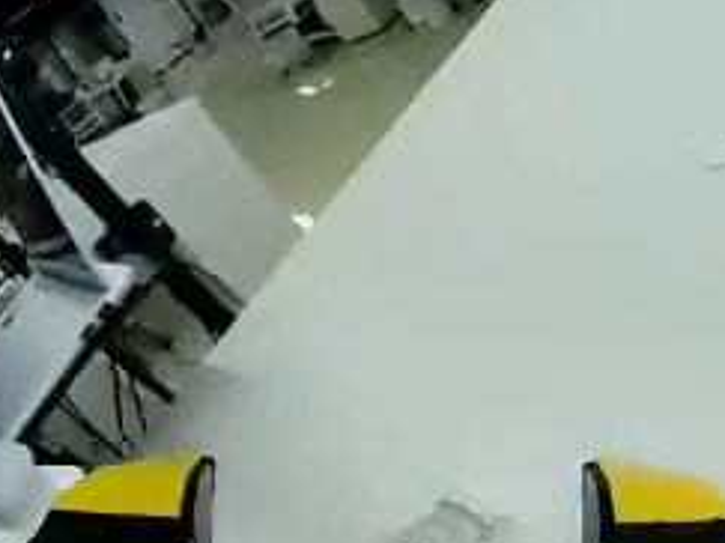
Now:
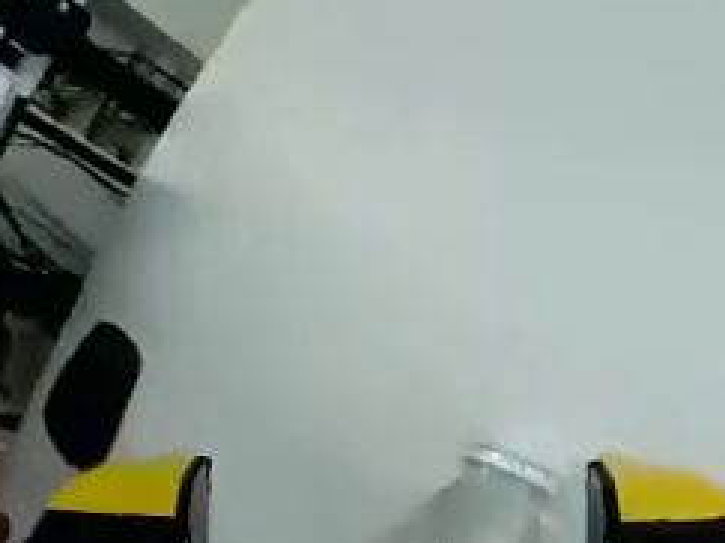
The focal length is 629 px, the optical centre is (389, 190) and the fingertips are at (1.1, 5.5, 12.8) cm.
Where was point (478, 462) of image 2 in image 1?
[449, 503]
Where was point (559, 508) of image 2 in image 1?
[496, 536]
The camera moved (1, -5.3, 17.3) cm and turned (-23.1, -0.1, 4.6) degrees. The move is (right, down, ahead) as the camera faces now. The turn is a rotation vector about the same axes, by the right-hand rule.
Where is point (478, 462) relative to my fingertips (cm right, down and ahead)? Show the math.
Same point in image 1: (449, 503)
Lens distortion: too large to triangulate
Depth: about 20.4 cm
Right of the camera: about 3.1 cm
Down from the camera: about 9.5 cm
Offset = (right, down, depth) - fingertips = (3.1, 9.5, 20.4) - (1.1, 5.5, 12.8) = (2.0, 4.0, 7.6) cm
Would the fingertips close on that exact spot? no
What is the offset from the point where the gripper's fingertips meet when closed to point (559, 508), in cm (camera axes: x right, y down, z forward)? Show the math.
Same point in image 1: (496, 536)
Lens distortion: too large to triangulate
Depth: about 18.7 cm
Right of the camera: about 5.7 cm
Down from the camera: about 10.7 cm
Offset = (right, down, depth) - fingertips = (5.7, 10.7, 18.7) - (1.1, 5.5, 12.8) = (4.6, 5.2, 5.9) cm
Would the fingertips close on that exact spot? no
